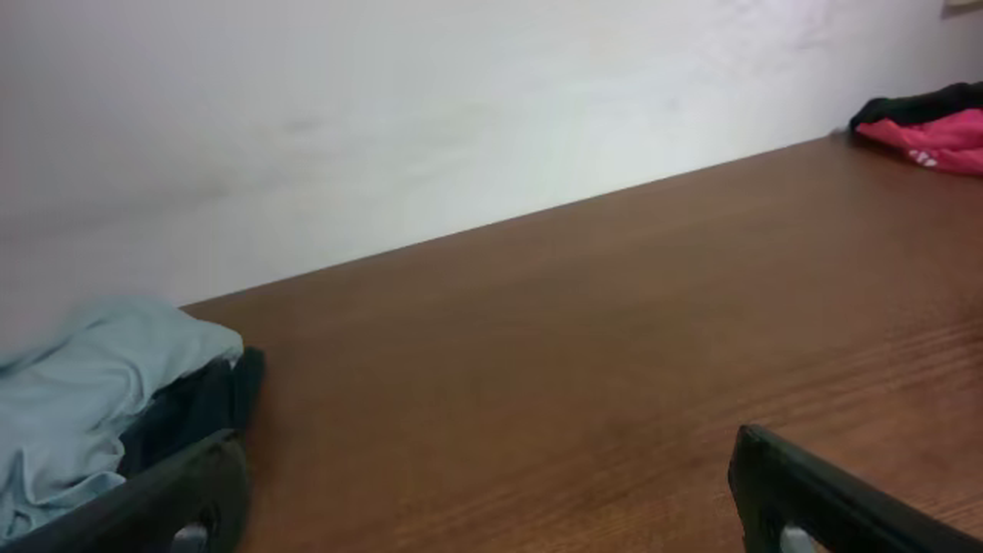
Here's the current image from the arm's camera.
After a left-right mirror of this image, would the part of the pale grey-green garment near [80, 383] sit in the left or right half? right
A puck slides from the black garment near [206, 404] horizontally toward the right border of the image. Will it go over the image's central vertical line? yes
